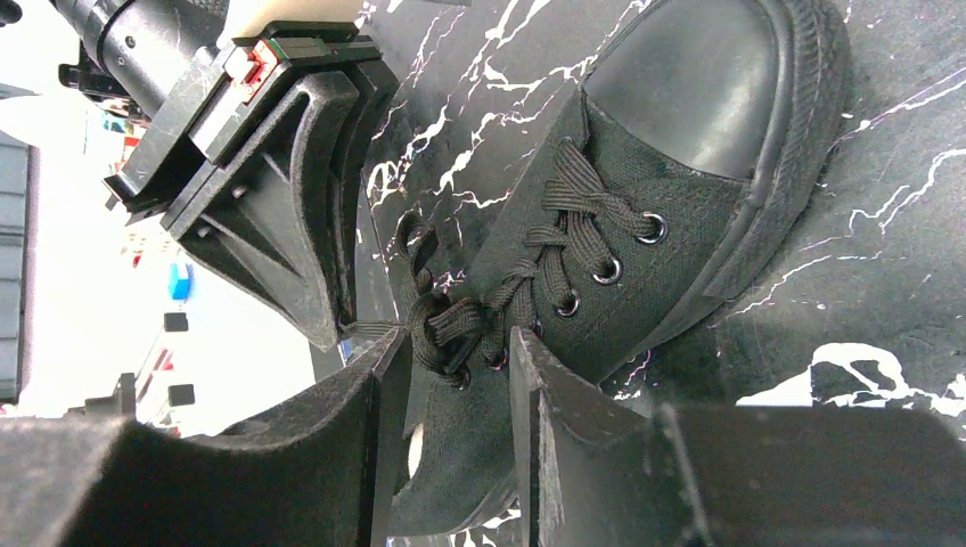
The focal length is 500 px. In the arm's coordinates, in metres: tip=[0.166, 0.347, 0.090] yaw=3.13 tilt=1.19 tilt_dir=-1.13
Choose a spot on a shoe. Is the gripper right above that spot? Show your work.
Shoe: pixel (662, 188)
Where the gripper would land: (599, 335)
Gap right in the picture ≈ 0.054 m
Gap up in the picture ≈ 0.040 m
Picture right, in the arm's axes = (cos(yaw), sin(yaw)) = (cos(3.13), sin(3.13)) = (-1.000, 0.012)
Picture up, in the arm's axes = (-sin(yaw), cos(yaw)) = (-0.012, -1.000)
Move = gap right · picture right + gap up · picture up = 0.054 · (-1.000, 0.012) + 0.040 · (-0.012, -1.000) = (-0.054, -0.039) m
New position = tip + move = (0.166, 0.347) + (-0.054, -0.039) = (0.112, 0.308) m
Distance to move = √((-0.054)² + (-0.039)²) = 0.067 m
Lined up (within 0.02 m)? 0.067 ≥ 0.02, so no
